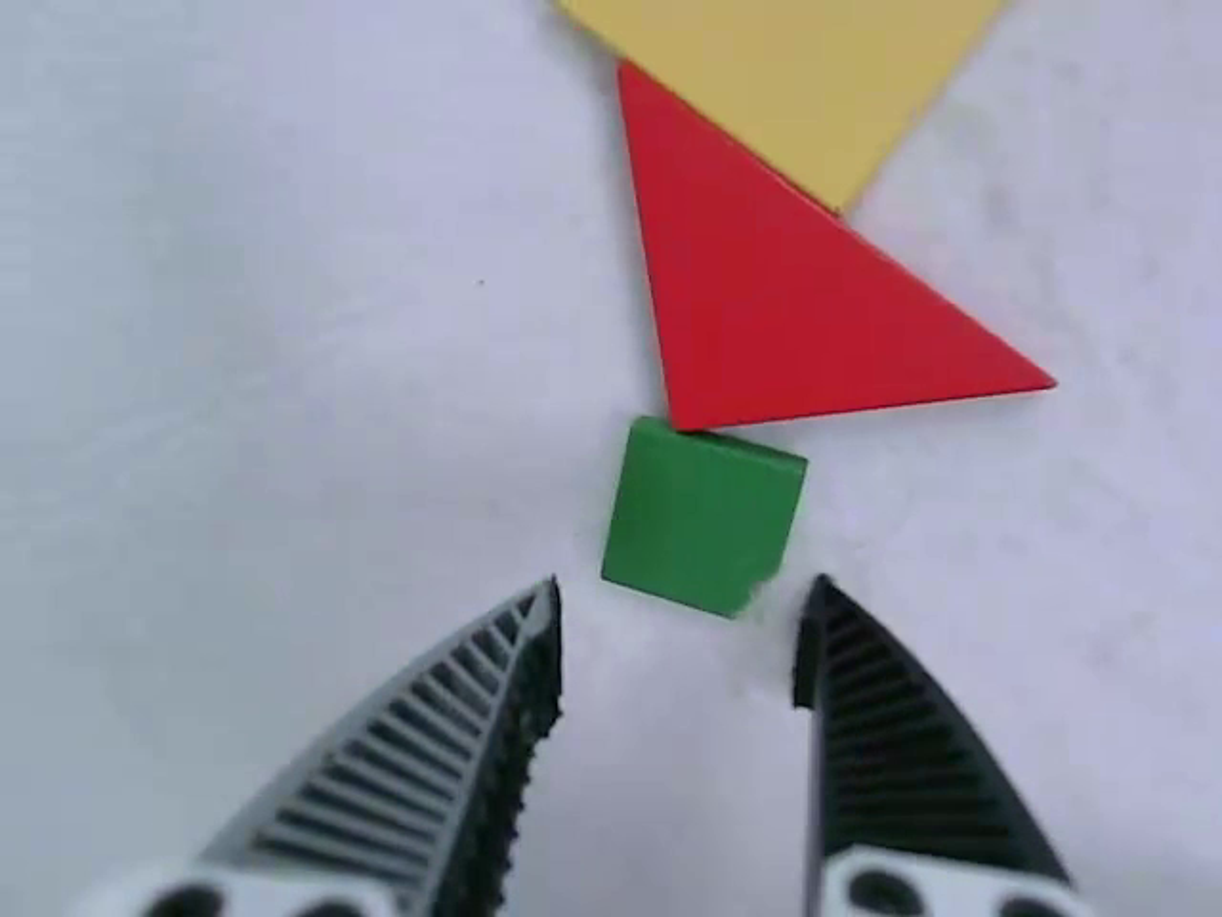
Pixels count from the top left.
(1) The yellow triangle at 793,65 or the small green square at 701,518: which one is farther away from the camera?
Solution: small green square
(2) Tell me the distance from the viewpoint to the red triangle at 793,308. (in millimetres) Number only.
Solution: 152
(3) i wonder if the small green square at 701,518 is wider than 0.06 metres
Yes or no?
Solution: No
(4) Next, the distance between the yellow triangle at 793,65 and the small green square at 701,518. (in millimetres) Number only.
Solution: 79
